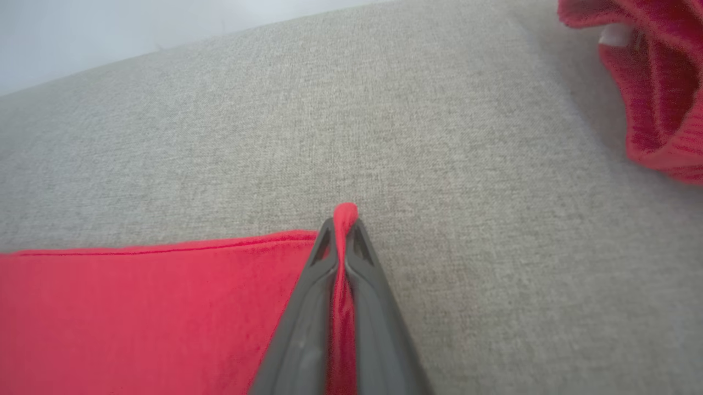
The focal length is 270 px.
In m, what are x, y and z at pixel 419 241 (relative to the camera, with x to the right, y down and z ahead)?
(0.025, 0.009, 0.100)

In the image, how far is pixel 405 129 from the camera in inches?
4.96

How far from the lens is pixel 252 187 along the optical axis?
0.12m

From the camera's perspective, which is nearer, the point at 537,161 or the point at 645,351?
the point at 645,351

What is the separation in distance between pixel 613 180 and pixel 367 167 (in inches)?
3.78

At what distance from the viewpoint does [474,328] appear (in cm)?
8.6

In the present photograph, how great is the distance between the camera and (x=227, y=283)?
10.2cm

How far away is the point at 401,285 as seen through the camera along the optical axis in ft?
0.31

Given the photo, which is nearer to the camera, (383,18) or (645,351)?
(645,351)

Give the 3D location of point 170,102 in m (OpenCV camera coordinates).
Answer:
(-0.114, -0.072, 0.166)

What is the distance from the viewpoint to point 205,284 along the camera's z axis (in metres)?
0.10

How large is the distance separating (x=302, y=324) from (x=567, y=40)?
194 mm

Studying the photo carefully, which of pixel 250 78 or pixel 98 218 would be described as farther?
pixel 250 78

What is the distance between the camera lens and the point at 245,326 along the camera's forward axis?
0.307ft

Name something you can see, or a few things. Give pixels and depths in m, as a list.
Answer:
- red hem [165, 248]: 0.114 m

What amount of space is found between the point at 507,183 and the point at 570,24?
0.09 metres

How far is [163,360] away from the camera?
92 millimetres
